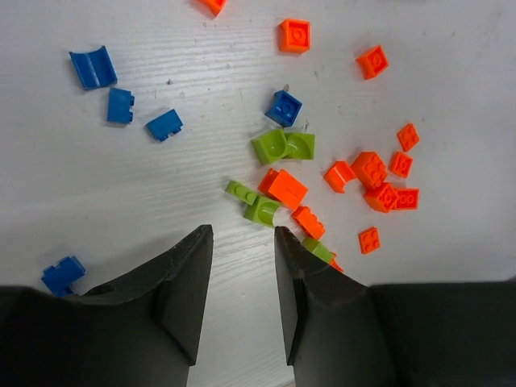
[request] If you scatter-plot the objects' pixel coordinates on matplotlib's default y-up axes without inverting them, which of the green cube @ (260, 213) or the orange lego @ (373, 62) is plotted higher?
[reply] the green cube
[request] If someone at the camera is told to take the rightmost of the two, which do they pick, the orange lego @ (373, 62) or the green cube @ (260, 213)?
[reply] the orange lego
[request] With pixel rows counted downward from the top edge, which has the smaller row number, the orange lego @ (373, 62) or the green cube @ (260, 213)?
[reply] the orange lego
[request] Sweeping right in the camera image, does the gripper travel toward or away from the orange cube @ (382, 199)?
[reply] toward
[request] After the wrist spins the camera half a turn around its viewing axis, where would the green cube @ (260, 213) be relative to the orange lego @ (373, 62): right or left?
[reply] right
[request] To close up the packing gap between the gripper and the orange cube @ (382, 199), which direction should the orange cube @ (382, 199) be pushed, as seen from the camera, left or right?
[reply] left
